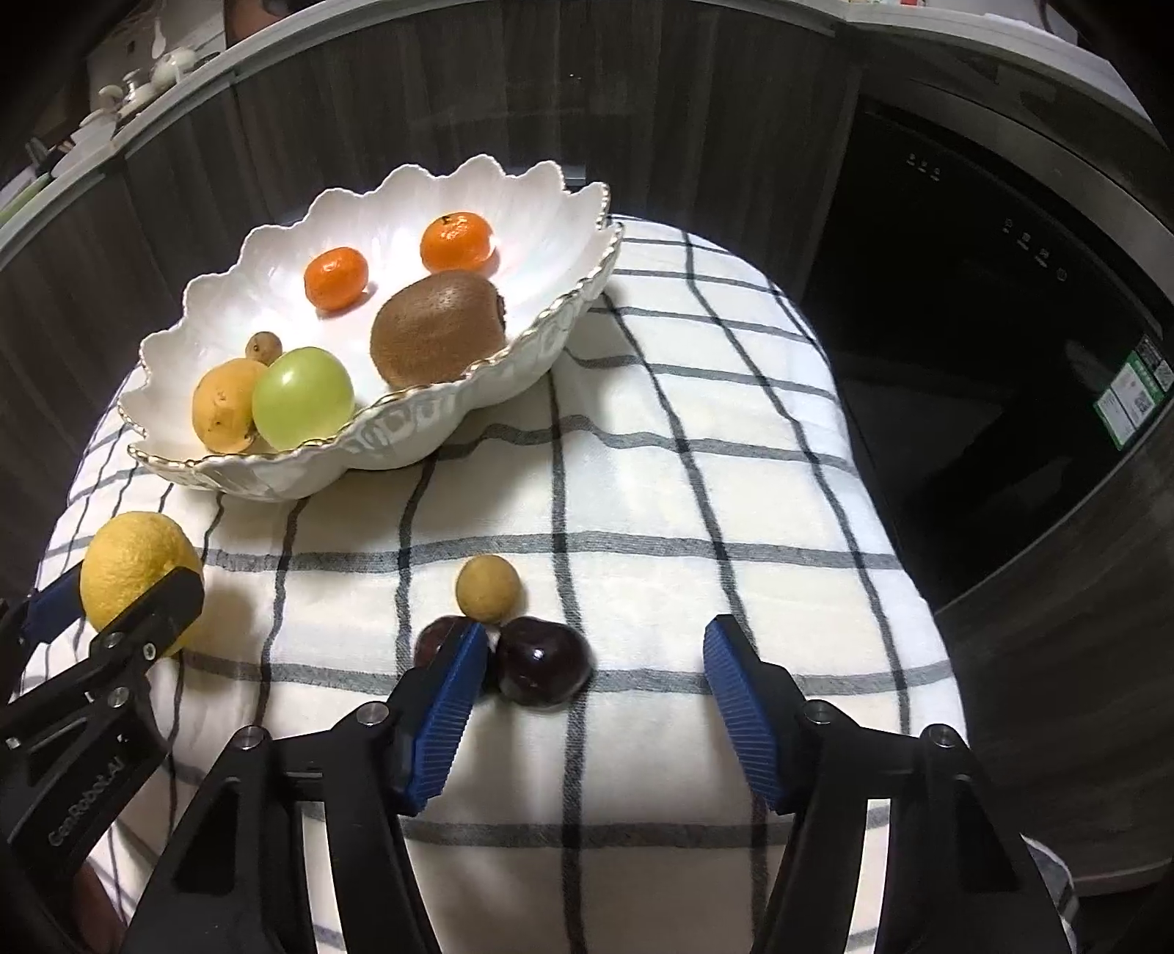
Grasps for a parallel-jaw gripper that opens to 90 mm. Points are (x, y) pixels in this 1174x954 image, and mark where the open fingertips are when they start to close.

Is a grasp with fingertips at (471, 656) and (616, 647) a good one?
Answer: Yes

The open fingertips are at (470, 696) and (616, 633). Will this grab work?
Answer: Yes

